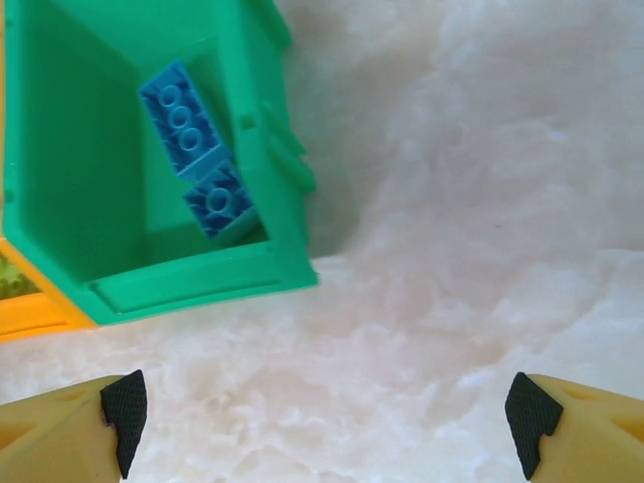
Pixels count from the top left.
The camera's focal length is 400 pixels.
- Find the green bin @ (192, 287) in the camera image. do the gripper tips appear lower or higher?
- Lower
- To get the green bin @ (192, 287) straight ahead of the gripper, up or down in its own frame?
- Down
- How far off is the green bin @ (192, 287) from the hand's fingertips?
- Approx. 0.112m
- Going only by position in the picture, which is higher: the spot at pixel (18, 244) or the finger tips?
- The spot at pixel (18, 244)
